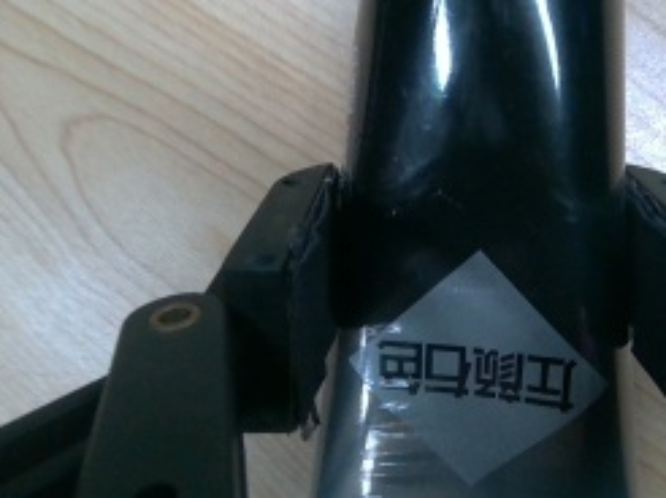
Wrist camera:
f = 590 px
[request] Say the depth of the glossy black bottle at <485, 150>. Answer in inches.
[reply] Approximately 3.0 inches.
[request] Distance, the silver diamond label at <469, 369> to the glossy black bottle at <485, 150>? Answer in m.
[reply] My estimate is 0.028 metres.
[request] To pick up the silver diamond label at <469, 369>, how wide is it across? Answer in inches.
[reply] Just about 0.9 inches.
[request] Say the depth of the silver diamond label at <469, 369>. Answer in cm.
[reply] Around 7.6 centimetres.
